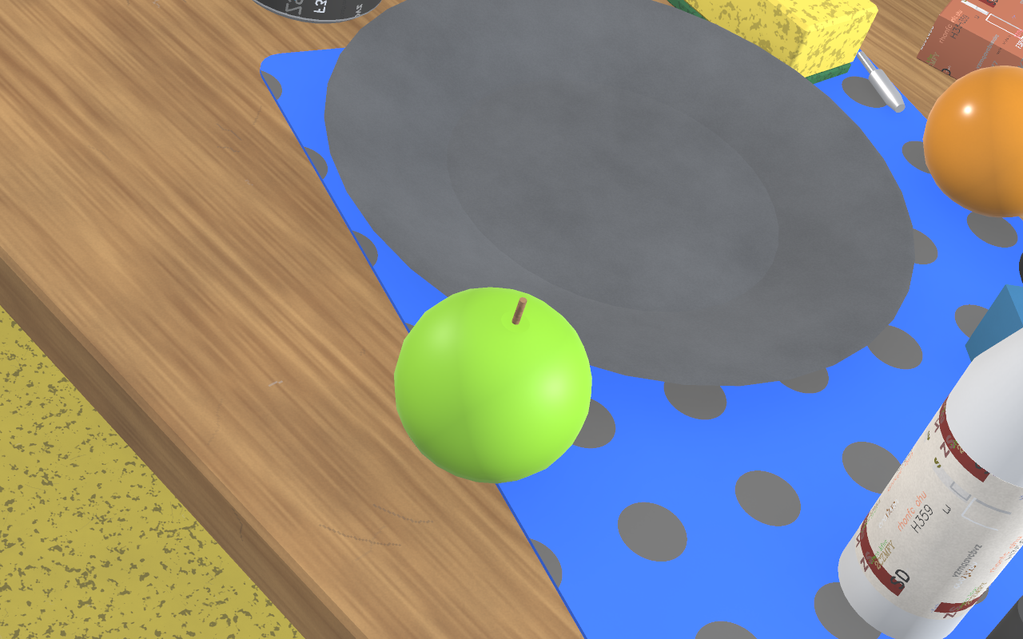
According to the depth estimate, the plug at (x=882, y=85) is 751 mm from the camera.
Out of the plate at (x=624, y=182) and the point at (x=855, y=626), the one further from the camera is the plate at (x=624, y=182).
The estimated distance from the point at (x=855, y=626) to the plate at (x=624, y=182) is 223 mm.
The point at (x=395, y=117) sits 627 mm from the camera.
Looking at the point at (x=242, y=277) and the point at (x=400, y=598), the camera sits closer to the point at (x=400, y=598).
